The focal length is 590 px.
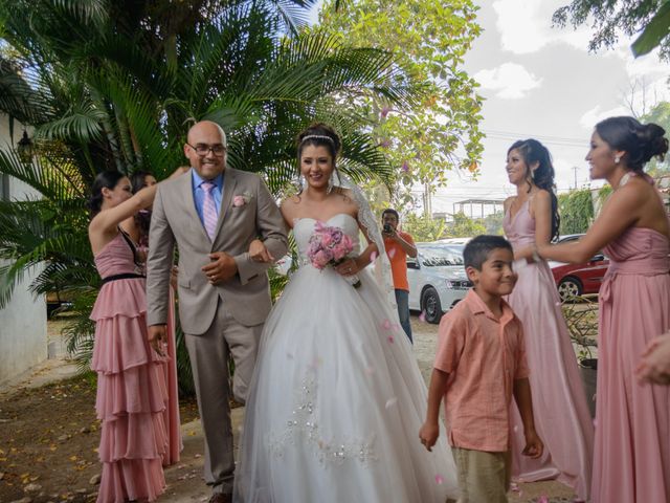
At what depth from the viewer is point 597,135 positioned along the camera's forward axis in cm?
299

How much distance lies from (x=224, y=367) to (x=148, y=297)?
624 mm

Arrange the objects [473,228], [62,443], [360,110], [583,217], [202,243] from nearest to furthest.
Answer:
[202,243] < [62,443] < [360,110] < [473,228] < [583,217]

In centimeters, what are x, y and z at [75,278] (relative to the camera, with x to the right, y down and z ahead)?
(-311, 32, 711)

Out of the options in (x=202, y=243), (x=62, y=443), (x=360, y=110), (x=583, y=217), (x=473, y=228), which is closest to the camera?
(x=202, y=243)

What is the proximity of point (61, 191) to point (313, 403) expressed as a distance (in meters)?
5.07

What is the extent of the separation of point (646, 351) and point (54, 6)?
21.7 ft

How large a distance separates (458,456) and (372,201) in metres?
11.9

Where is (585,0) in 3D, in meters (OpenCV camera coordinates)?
(3.03, -3.03, 7.16)

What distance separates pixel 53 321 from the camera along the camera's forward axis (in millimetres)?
16656

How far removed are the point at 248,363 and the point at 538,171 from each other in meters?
2.27

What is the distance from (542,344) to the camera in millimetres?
3818

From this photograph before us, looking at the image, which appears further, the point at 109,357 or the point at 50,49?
the point at 50,49

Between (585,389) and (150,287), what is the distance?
10.0ft

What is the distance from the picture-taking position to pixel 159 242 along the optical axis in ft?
11.6

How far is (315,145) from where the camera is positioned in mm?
3670

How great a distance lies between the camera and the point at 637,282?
9.43ft

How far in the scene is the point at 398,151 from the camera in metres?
13.0

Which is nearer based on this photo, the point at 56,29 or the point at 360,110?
the point at 56,29

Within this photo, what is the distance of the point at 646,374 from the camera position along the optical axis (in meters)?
1.62

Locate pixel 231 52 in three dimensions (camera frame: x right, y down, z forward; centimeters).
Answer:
(-119, -230, 686)

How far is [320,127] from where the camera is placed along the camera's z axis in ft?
12.4

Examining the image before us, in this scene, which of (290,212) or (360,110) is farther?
(360,110)
